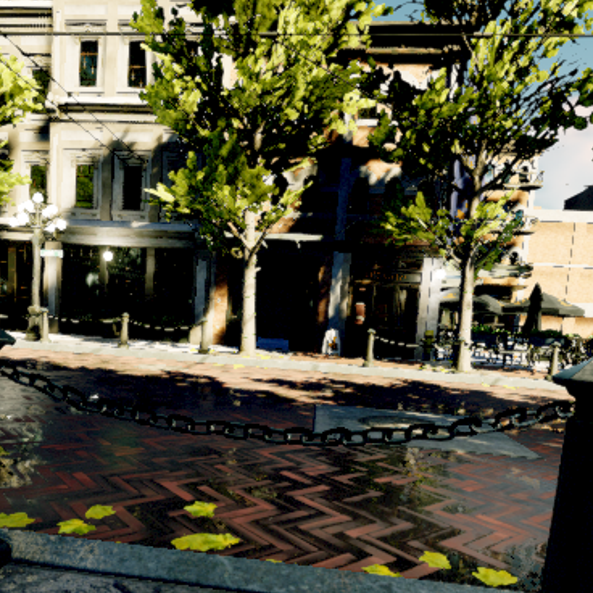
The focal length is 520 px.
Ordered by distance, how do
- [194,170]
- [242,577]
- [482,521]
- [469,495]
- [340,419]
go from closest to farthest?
[242,577]
[482,521]
[469,495]
[340,419]
[194,170]

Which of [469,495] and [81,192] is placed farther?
[81,192]

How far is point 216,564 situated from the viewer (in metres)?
1.79

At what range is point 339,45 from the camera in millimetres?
12434

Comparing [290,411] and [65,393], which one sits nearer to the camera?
[65,393]

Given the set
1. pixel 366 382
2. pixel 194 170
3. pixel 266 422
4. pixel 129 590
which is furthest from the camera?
pixel 194 170

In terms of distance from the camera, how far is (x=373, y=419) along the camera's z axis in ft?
19.3

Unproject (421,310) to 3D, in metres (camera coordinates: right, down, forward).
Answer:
(3.82, 0.54, 16.45)

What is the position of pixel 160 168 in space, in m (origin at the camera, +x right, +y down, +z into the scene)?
(-4.33, -3.90, 16.65)

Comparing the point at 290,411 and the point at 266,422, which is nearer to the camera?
the point at 266,422

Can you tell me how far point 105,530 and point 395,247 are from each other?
14855 mm

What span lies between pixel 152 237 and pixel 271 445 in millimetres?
13295

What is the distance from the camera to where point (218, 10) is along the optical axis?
1225cm

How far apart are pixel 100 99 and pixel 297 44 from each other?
8.42 meters

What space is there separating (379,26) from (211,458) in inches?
632

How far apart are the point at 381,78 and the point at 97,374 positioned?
10.3 meters

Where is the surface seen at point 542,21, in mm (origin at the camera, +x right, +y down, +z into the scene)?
(5009, -5532, 12073)

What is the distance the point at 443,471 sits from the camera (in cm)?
396

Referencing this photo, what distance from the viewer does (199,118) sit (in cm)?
1287

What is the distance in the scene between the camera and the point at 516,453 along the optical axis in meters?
4.72

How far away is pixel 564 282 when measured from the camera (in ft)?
115

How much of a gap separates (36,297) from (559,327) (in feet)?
106

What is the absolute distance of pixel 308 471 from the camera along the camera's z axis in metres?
3.64
